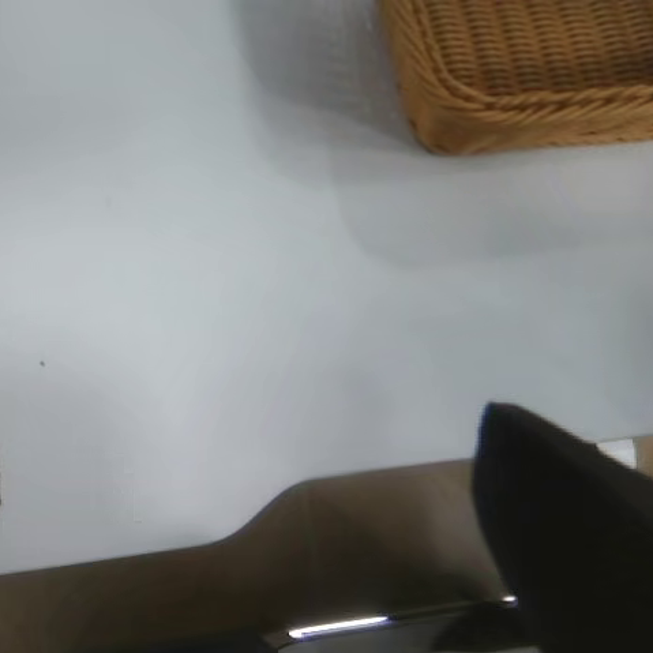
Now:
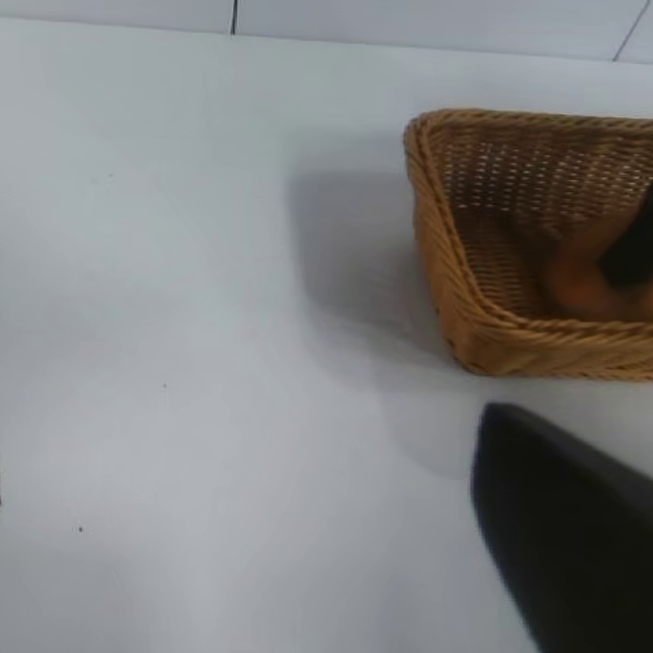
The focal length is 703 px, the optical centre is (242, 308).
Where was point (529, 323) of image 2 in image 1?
[497, 102]
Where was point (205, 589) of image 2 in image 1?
[176, 404]
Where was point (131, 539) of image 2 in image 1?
[96, 365]
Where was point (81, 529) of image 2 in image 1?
[43, 364]
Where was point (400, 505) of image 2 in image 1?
[362, 301]
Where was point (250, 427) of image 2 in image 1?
[205, 238]
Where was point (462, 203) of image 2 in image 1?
out of view
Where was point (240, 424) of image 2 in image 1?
[195, 236]
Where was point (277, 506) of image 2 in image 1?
[240, 316]
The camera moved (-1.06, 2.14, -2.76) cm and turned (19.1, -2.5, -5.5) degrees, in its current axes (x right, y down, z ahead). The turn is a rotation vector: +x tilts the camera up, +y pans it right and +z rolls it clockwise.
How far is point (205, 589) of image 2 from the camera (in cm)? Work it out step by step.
Match in image 1: (176, 404)
Lens distortion: small
Without the rotation = (176, 404) rotated by (-19.1, 2.5, 5.5) degrees = (180, 657)
Shift in y = 657 - 589 = 68 px
Pixels from centre = 657 - 308 = 349 px
Depth = (focal length * move down - pixels from centre * move ahead) / shift = (703 * 2.14 - 349 * (-2.76)) / 68 = (1504.42 - (-963.24)) / 68 = 2467.66 / 68 = 36.3 cm
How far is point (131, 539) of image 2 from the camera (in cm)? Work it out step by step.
Match in image 1: (96, 365)
Lens distortion: small
Without the rotation = (96, 365) rotated by (-19.1, 2.5, 5.5) degrees = (100, 600)
Shift in y = 600 - 539 = 61 px
Pixels from centre = 600 - 308 = 292 px
Depth = (focal length * move down - pixels from centre * move ahead) / shift = (703 * 2.14 - 292 * (-2.76)) / 61 = (1504.42 - (-805.92)) / 61 = 2310.34 / 61 = 37.9 cm
